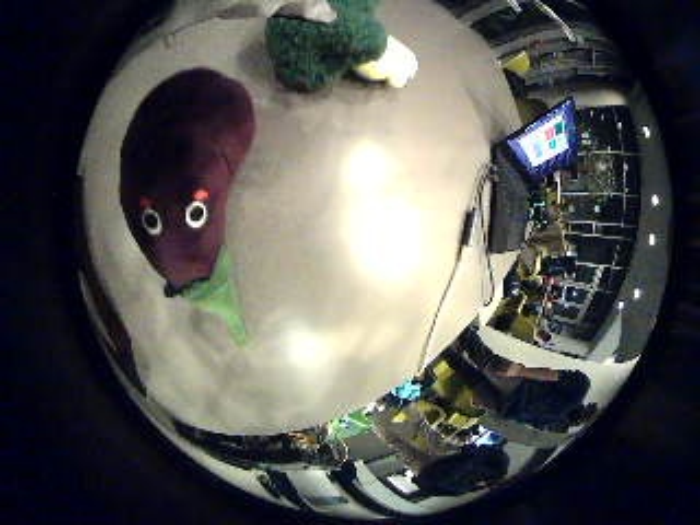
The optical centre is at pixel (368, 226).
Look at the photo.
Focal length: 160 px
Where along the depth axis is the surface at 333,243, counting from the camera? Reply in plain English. Estimated at 15.4 centimeters.
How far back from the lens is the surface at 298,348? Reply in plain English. Maybe 13.8 centimeters.
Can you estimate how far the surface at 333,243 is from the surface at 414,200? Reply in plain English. About 11.2 centimeters apart.
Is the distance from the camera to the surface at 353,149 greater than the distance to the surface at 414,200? No.
